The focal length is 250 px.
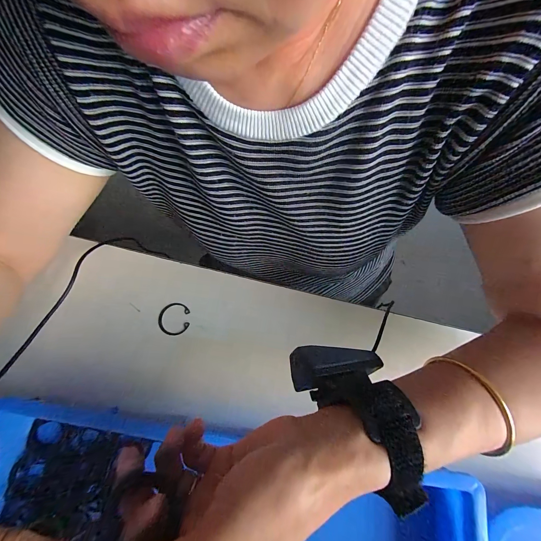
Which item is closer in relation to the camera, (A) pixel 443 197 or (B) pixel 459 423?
(B) pixel 459 423

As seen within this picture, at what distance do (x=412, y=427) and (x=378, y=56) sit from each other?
7.79 inches

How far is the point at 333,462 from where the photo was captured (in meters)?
0.123

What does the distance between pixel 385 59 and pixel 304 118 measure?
0.156 ft

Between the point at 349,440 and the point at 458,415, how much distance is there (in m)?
0.068

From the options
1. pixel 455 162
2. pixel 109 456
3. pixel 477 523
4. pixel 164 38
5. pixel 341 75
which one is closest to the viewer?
pixel 164 38

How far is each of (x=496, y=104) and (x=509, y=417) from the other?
17.5 centimetres

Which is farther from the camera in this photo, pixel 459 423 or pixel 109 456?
pixel 109 456

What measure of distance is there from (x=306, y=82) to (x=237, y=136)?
0.172 feet

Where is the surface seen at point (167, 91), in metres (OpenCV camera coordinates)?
(-0.064, -0.112, 0.157)

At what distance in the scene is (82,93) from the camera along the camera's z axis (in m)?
0.165

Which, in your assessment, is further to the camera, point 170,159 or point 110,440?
point 110,440

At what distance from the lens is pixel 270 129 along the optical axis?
159 mm

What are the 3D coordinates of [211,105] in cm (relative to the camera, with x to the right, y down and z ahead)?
(-3.6, -10.1, 15.4)

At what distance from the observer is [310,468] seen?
0.119 metres

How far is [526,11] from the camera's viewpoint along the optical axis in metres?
0.110

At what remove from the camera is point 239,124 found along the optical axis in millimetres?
159

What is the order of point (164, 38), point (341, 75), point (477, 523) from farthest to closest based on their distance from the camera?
point (477, 523) → point (341, 75) → point (164, 38)

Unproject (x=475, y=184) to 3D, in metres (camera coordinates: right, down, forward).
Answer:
(0.136, -0.057, 0.167)

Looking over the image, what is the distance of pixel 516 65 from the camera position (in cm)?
11.8

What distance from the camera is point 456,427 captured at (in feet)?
0.459

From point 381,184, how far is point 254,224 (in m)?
0.110

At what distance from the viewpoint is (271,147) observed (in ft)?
0.557
